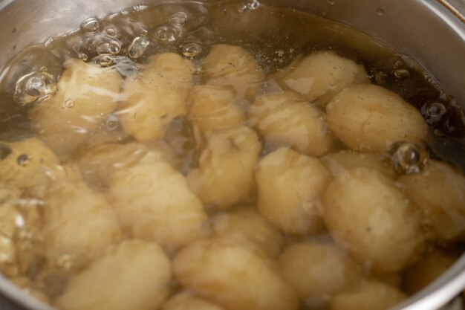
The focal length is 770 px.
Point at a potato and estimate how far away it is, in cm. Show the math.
Location: (373, 220)
Edges: (336, 177), (410, 263)
Apparent size = √((410 − 336)² + (263 − 177)²) = 113 px
Physical size ≈ 5.8 cm
Depth = focal length × physical size / apparent size = 770 × 5.8 / 113 = 39.5 cm
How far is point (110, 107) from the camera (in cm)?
45.4
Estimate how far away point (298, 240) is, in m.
0.406
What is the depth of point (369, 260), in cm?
39.0
